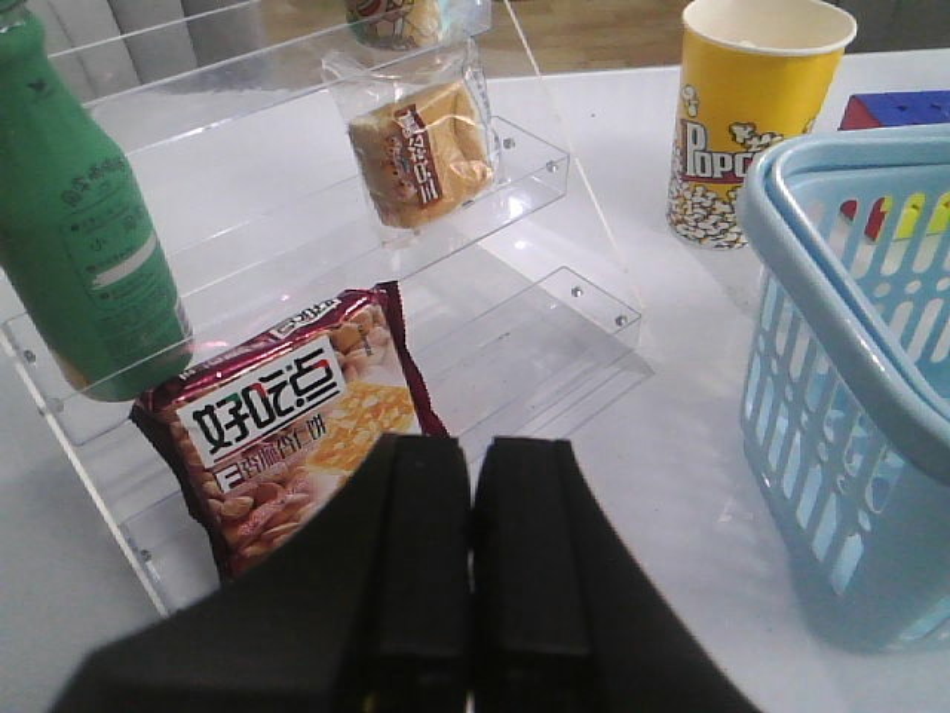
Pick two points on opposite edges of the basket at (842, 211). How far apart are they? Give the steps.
Physical span: about 26.3 cm
Opposite edges: (844, 132), (844, 643)
Apparent span = 643 - 132 = 511 px
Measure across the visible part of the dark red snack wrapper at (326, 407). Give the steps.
Physical span: about 13.5 cm
Opposite edges: (182, 489), (411, 360)
Apparent span = sqrt((411 - 182)^2 + (489 - 360)^2) = 263 px
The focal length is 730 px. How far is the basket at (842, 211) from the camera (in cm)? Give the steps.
Distance = focal length * physical span / apparent span = 730 * 26.3 / 511 = 37.6 cm
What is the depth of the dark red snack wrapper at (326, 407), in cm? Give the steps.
Distance = focal length * physical span / apparent span = 730 * 13.5 / 263 = 37.5 cm
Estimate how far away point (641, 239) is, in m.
0.64
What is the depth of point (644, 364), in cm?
52.5
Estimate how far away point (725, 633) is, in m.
0.38
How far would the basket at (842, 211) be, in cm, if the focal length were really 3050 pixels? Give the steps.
Distance = focal length * physical span / apparent span = 3050 * 26.3 / 511 = 157.0 cm
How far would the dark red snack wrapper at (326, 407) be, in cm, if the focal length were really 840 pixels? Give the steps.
Distance = focal length * physical span / apparent span = 840 * 13.5 / 263 = 43.1 cm
